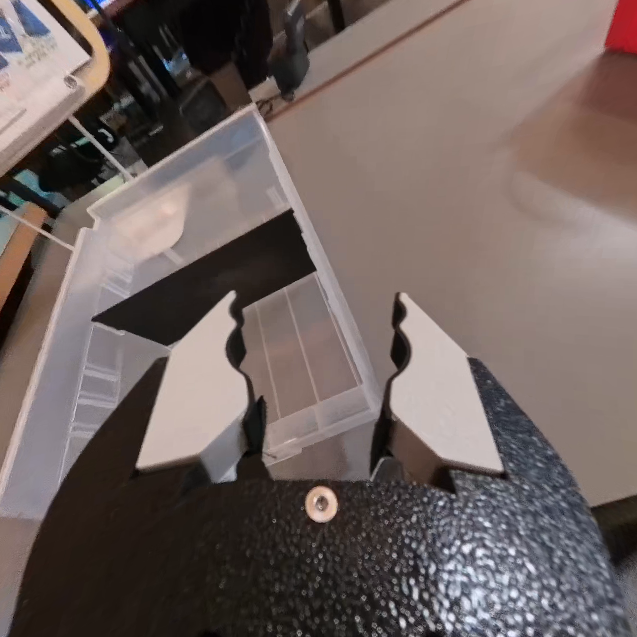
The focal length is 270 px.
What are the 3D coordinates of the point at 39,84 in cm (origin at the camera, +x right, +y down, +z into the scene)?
(-31.8, -26.7, 30.5)

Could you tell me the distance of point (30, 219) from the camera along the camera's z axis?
1.863 ft

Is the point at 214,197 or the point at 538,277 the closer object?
the point at 538,277

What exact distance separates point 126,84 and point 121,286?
185.8 cm

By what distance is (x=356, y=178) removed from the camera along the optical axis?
313mm

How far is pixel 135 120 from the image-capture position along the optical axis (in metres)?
2.951

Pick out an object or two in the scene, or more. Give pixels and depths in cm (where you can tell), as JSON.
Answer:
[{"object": "clear plastic bin", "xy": [300, 213]}, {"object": "red bin", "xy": [622, 26], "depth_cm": 24.1}, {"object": "printed sheet", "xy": [37, 58], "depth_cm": 30.0}, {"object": "grey table", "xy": [465, 241], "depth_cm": 22.7}]

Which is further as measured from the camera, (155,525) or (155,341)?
(155,341)

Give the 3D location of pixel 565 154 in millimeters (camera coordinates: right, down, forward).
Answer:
(212, -142, 230)

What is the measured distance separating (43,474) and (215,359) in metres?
0.170

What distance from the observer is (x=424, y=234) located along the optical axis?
245mm

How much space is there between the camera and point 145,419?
69 mm

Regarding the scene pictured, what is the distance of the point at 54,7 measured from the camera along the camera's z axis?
11.83 inches

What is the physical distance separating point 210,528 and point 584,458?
0.194 m

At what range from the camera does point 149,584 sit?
4.1 cm

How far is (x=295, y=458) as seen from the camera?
197mm

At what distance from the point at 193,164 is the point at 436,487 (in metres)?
0.339

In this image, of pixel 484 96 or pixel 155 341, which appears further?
pixel 484 96
